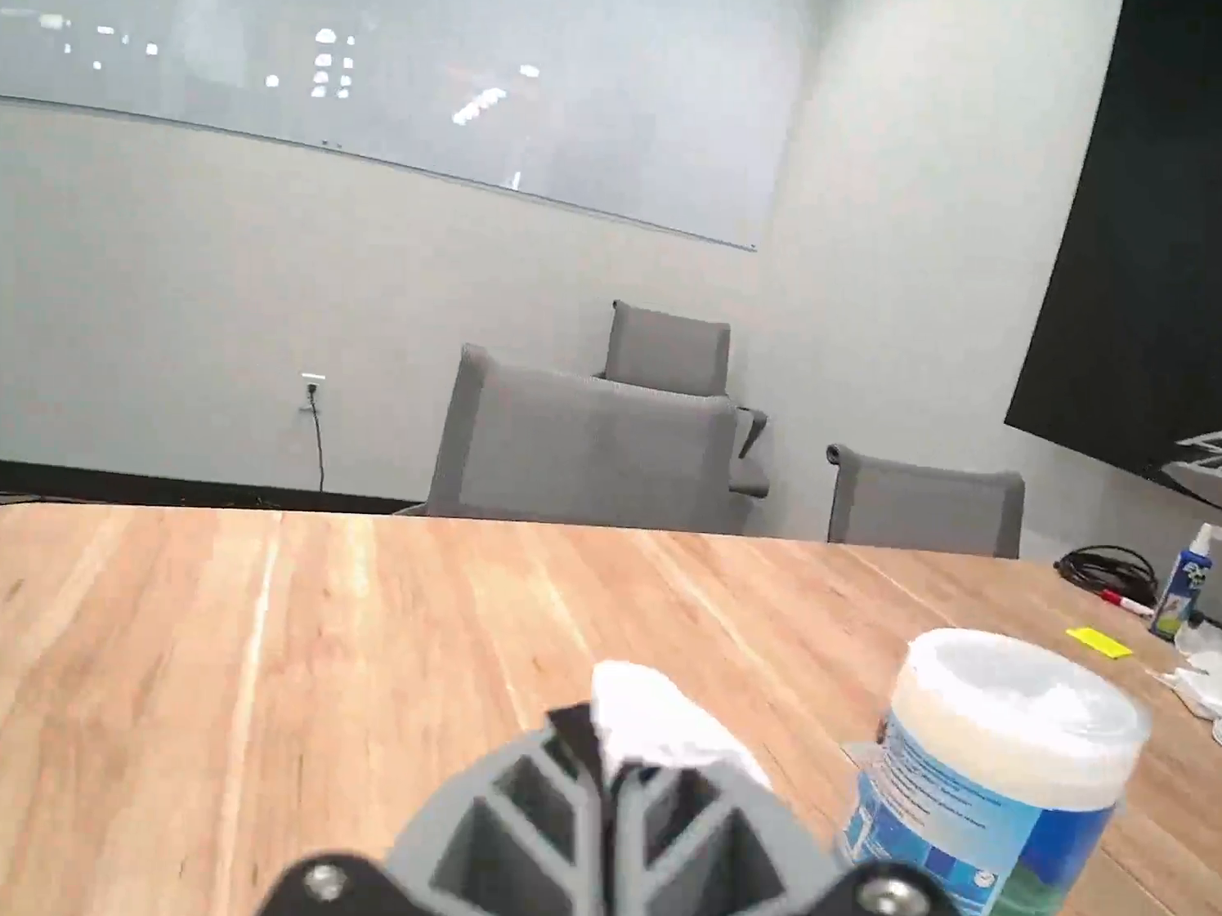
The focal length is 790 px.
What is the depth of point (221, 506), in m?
2.638
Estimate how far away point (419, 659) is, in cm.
65.5
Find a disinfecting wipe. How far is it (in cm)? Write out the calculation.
Position in the image: (1012, 747)
Endpoints: (884, 733), (1090, 852)
Span in the image = √((1090 − 884)² + (852 − 733)²) = 238 px
Actual span ≈ 9.6 cm
Distance = focal length × actual span ÷ span in the image = 790 × 9.6 ÷ 238 = 31.9 cm
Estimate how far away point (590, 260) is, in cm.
272.8
